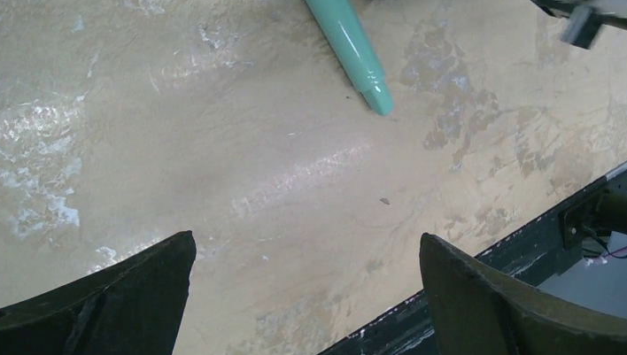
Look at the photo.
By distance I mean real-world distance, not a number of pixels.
1. How much is the distance from the spot at pixel (208, 293) to the spot at pixel (405, 50)?
315 millimetres
2. Is it the spot at pixel (405, 50) or the spot at pixel (210, 0) that's closer to the camera?
the spot at pixel (210, 0)
3. the depth at the spot at pixel (595, 253)?
617 millimetres
4. What's the 3D distance the spot at pixel (262, 80) to the spot at pixel (440, 261)?
263 millimetres
5. How far from the camera would you say the spot at pixel (208, 293) is?
362 millimetres
6. Let me know the depth of the spot at pixel (262, 80).
341 millimetres
